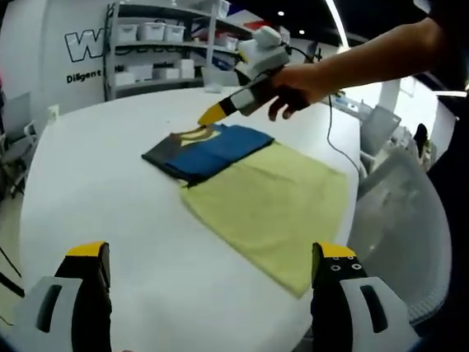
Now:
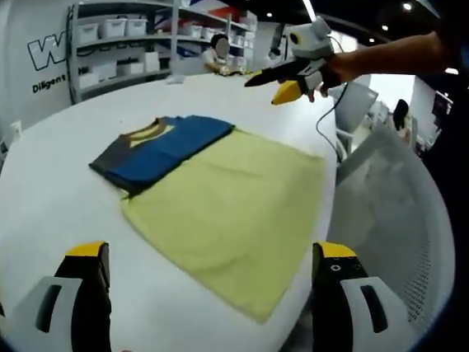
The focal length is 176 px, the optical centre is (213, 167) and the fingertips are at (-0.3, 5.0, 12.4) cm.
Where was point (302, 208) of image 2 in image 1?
[329, 214]
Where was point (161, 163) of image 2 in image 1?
[214, 162]
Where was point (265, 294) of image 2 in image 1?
[301, 275]
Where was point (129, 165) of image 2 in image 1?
[185, 160]
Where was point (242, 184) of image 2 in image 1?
[282, 187]
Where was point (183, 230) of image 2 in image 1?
[236, 218]
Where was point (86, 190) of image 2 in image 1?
[140, 176]
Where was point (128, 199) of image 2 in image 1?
[187, 188]
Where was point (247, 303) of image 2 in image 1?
[288, 280]
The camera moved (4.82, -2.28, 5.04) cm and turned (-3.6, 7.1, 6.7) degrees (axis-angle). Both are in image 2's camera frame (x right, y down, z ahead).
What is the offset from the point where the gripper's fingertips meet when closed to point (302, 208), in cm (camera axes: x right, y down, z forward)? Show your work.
Same point in image 1: (329, 214)
Lens distortion: too large to triangulate
Depth ≈ 25.0 cm
Right of the camera ≈ 14.2 cm
Down from the camera ≈ 6.7 cm
Offset = (right, down, depth) − fingertips = (14.2, 6.7, 25.0) − (-0.3, 5.0, 12.4) = (14.5, 1.7, 12.6) cm
If I closed now, would that point be between the fingertips? no
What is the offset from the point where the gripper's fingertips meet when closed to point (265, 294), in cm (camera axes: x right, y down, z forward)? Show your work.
Same point in image 1: (301, 275)
Lens distortion: too large to triangulate
Depth ≈ 14.6 cm
Right of the camera ≈ 5.5 cm
Down from the camera ≈ 13.7 cm
Offset = (right, down, depth) − fingertips = (5.5, 13.7, 14.6) − (-0.3, 5.0, 12.4) = (5.8, 8.7, 2.2) cm
If I closed now, would that point be between the fingertips? no
